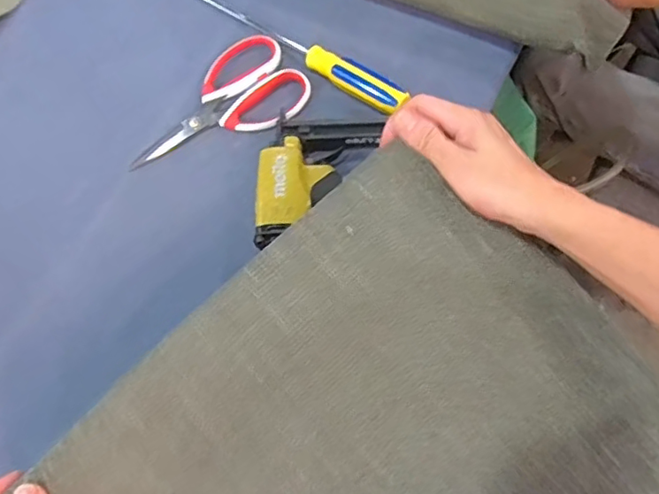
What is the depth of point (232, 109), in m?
0.56
